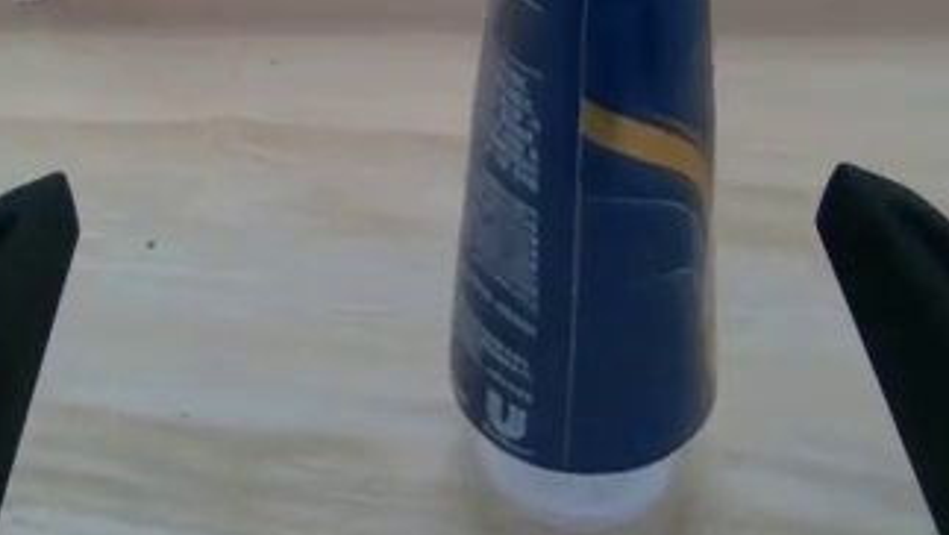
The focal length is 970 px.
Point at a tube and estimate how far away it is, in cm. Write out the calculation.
Pixel: (597, 154)
Edge pixels: (471, 120), (715, 120)
Span in the image = 715 - 471 = 244 px
Real span ≈ 3.6 cm
Depth = focal length × real span / span in the image = 970 × 3.6 / 244 = 14.3 cm
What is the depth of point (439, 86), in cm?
36.0
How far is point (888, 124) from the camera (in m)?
0.323
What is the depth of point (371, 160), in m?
0.330
